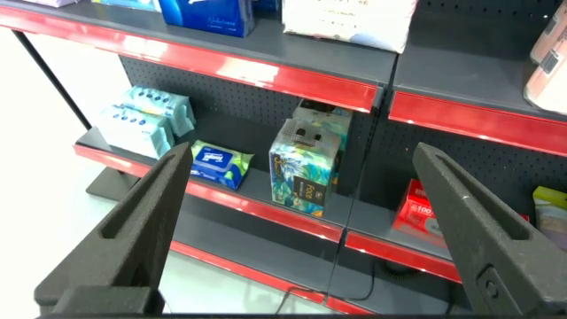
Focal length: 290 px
**Question:** depth from camera for the white pack at x=367, y=22
Round it. Write numbers in words.
**Answer:** Seventeen inches

**Question:** Estimate, in the real 3D scene, the distance from the white pack at x=367, y=22 to the teal box at x=304, y=150. Round it. Write numbers in words.
**Answer:** Ten inches

**Question:** Not the length, the width: how wide is the teal box at x=304, y=150? Round it. Write numbers in words.
**Answer:** Five inches

**Question:** what is distance of the teal box at x=304, y=150 to the camera
Round it. Write numbers in words.
**Answer:** Twenty-four inches

